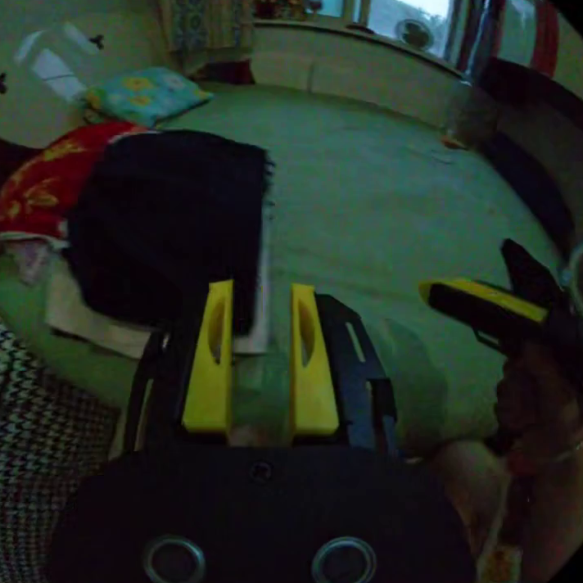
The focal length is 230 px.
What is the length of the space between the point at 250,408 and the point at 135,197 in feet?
1.30

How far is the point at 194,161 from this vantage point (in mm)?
383

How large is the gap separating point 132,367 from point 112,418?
0.67m

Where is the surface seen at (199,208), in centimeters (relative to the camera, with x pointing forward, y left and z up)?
(35.1, 15.1, 14.1)

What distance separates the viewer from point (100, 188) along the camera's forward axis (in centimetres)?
28.4

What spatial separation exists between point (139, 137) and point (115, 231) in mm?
256

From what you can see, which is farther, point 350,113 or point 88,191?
point 350,113

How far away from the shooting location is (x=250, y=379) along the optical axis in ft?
1.17

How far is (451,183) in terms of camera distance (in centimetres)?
77.9

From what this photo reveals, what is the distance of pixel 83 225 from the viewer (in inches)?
9.97

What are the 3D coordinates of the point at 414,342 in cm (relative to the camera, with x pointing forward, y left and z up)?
(40.9, -24.1, -9.6)

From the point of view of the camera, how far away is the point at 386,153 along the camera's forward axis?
80.8cm

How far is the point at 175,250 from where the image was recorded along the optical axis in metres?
0.31

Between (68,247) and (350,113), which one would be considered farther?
(350,113)

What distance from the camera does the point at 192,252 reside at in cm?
32.4

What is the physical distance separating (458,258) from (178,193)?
0.68 metres

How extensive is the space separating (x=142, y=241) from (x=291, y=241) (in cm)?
29.4

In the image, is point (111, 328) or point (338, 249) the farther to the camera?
point (338, 249)

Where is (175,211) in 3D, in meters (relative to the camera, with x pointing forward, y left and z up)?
(0.332, 0.185, 0.132)

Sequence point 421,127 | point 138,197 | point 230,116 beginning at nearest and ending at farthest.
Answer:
point 138,197, point 230,116, point 421,127

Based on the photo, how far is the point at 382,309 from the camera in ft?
1.41

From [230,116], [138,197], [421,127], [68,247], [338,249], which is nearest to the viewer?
[68,247]

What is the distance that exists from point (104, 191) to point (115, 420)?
0.91m
